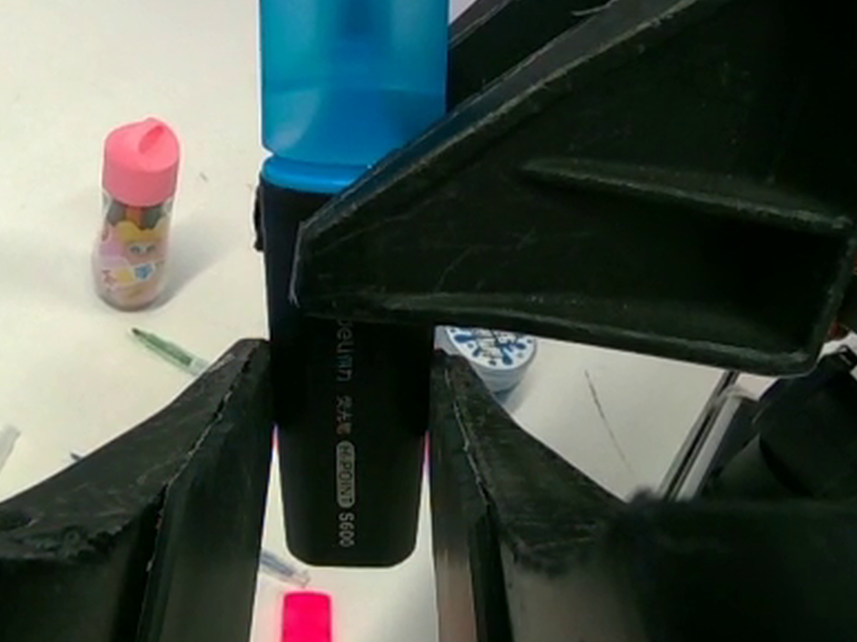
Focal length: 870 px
### Exercise: find the lateral displacement from the fingertips to the thin green pen at (169, 350).
Options: left: 13.1 centimetres | right: 13.1 centimetres
left: 13.1 centimetres

### Measure the gap from the fingertips to the blue-white disc at (494, 359).
Options: 157.7 centimetres | 61.2 centimetres | 98.3 centimetres | 38.1 centimetres
38.1 centimetres

### remaining end effector advance to the thin green pen at (169, 350)?
Options: 3.3 centimetres | 22.4 centimetres | 11.8 centimetres | 6.2 centimetres
22.4 centimetres

